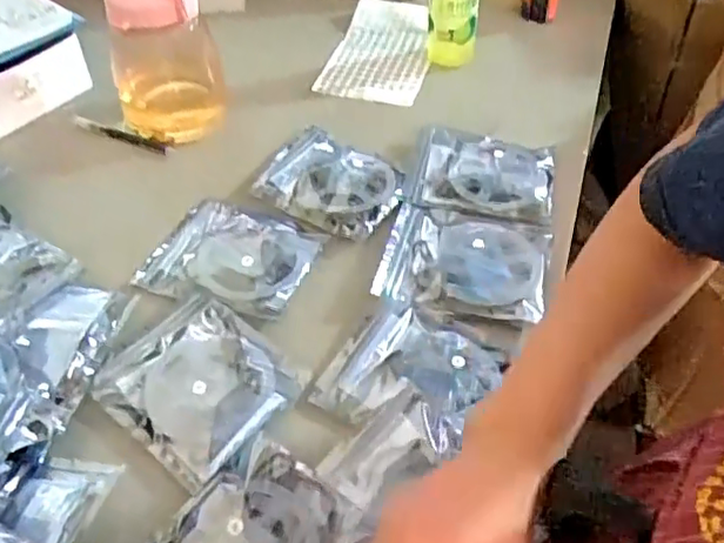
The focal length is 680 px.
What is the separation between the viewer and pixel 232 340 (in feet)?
1.835

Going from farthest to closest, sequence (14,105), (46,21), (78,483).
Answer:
(46,21), (14,105), (78,483)

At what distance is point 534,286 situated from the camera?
1.959 ft

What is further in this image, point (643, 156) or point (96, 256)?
point (643, 156)

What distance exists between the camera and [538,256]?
2.013 feet

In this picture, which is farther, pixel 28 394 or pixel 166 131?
pixel 166 131

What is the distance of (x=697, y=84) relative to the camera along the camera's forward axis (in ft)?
3.176

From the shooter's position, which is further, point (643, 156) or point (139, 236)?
point (643, 156)

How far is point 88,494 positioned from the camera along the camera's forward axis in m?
0.451

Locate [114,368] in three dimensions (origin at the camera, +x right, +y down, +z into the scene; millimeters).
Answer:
(-201, 79, 554)

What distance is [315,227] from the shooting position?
26.02 inches

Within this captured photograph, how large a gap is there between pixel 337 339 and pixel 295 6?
61.8 centimetres

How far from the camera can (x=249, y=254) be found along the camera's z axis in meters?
0.625

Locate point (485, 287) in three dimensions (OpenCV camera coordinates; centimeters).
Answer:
(10.9, 1.4, 59.8)

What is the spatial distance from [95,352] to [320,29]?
1.876 feet

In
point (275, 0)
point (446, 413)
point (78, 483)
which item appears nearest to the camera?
point (78, 483)

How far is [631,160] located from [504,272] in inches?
22.02

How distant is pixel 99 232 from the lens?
761mm

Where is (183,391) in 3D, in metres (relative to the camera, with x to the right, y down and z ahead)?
(-0.140, 0.095, 0.536)

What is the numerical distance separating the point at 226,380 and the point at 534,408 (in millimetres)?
249

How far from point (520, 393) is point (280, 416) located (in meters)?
0.191

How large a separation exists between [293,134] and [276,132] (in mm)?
19

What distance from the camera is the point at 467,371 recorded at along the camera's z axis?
54.2 centimetres
